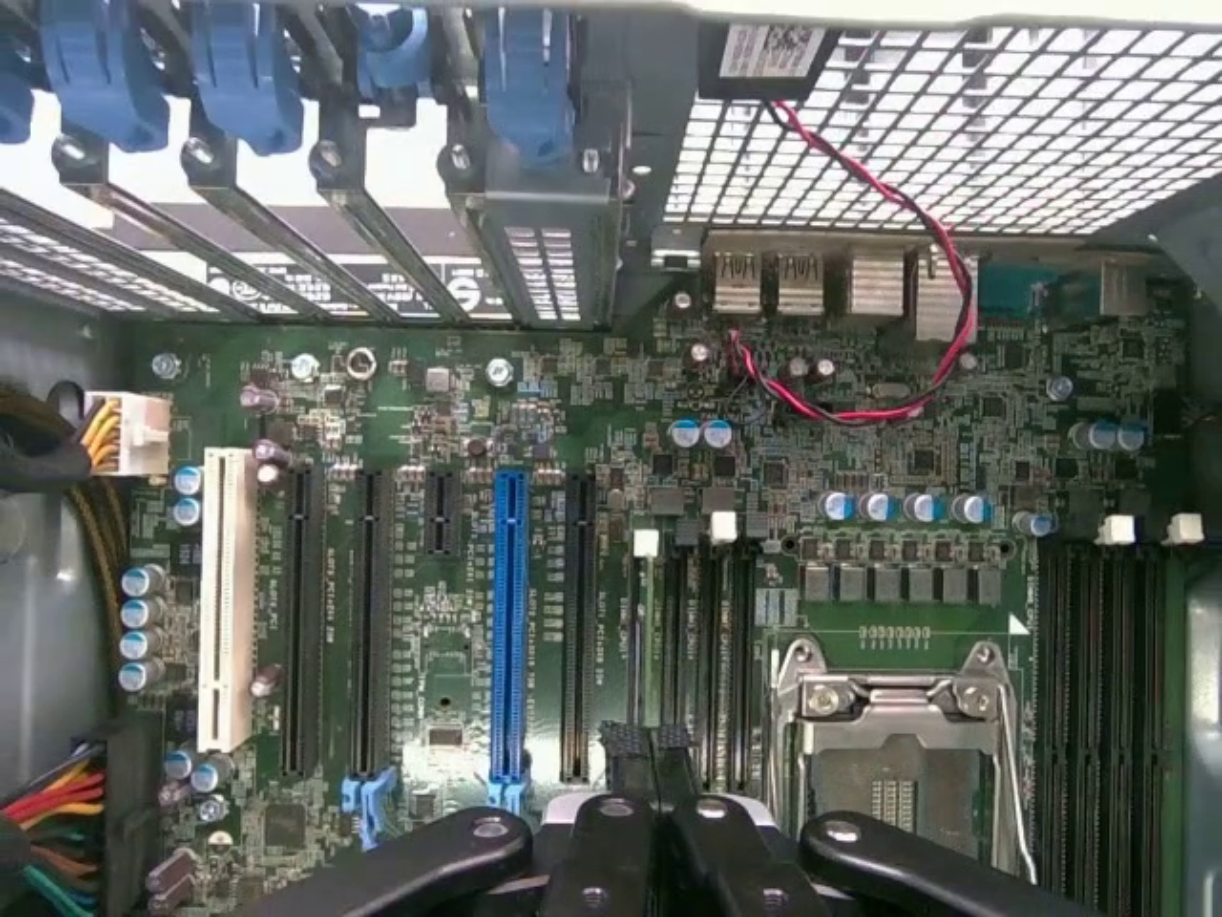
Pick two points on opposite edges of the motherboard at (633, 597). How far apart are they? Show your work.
True size ≈ 27.8 cm
Opposite edges: (160, 613), (1080, 583)
Size in pixels = √((1080 - 160)² + (613 - 583)²) = 920 px
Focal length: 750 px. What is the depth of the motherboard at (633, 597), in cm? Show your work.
Distance = focal length · true size / size in pixels = 750 · 27.8 / 920 = 22.7 cm
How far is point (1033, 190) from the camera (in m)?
0.163
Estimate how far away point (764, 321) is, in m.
0.227
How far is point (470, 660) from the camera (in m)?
0.225
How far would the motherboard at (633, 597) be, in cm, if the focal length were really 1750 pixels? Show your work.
Distance = focal length · true size / size in pixels = 1750 · 27.8 / 920 = 52.9 cm
